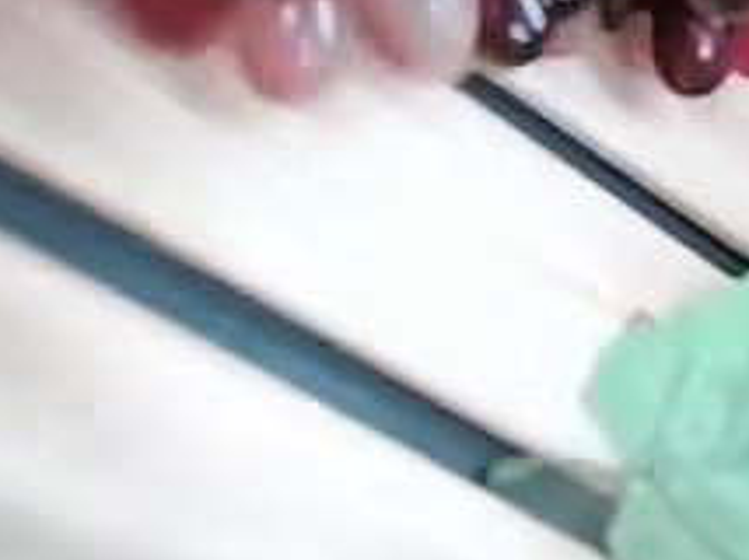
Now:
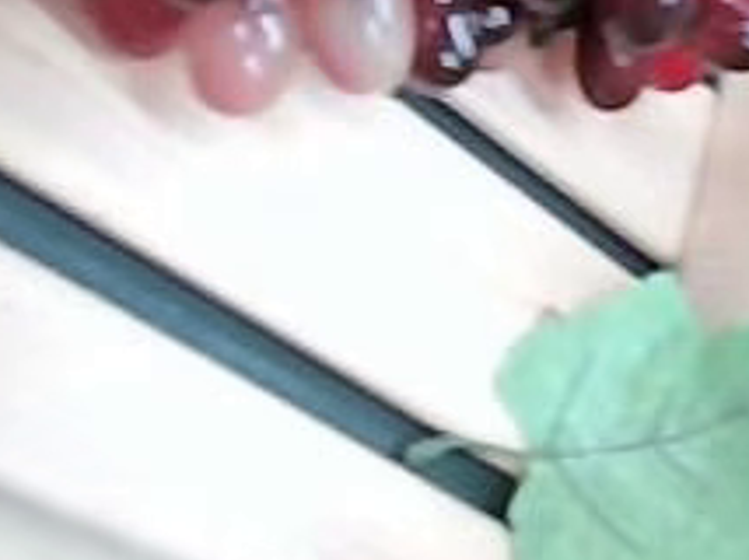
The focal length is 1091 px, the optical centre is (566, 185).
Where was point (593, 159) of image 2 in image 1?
[677, 149]
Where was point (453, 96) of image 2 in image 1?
[519, 83]
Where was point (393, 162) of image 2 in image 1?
[461, 157]
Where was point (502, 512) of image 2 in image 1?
[600, 538]
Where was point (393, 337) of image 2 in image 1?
[469, 347]
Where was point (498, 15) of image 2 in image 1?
out of view
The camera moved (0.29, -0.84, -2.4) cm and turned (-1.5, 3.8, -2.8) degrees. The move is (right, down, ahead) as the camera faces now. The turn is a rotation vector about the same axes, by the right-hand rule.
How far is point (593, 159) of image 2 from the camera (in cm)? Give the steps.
Match in image 1: (677, 149)
Lens distortion: small
Corrected for the turn = (677, 149) rotated by (1.5, -3.8, 2.8) degrees = (607, 124)
Parallax in y = 124 - 159 = -35 px
Pixels from centre = 124 - 185 = -61 px
Depth = (focal length × move down - pixels from centre × move ahead) / parallax = (1091 × (-0.84) - (-61) × (-2.4)) / (-35) = (-916.44 - 146.4) / (-35) = -1062.84 / (-35) = 30.4 cm
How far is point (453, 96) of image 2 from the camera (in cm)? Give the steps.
Match in image 1: (519, 83)
Lens distortion: small
Corrected for the turn = (519, 83) rotated by (1.5, -3.8, 2.8) degrees = (452, 50)
Parallax in y = 50 - 96 = -46 px
Pixels from centre = 50 - 185 = -135 px
Depth = (focal length × move down - pixels from centre × move ahead) / parallax = (1091 × (-0.84) - (-135) × (-2.4)) / (-46) = (-916.44 - 324) / (-46) = -1240.44 / (-46) = 27.0 cm
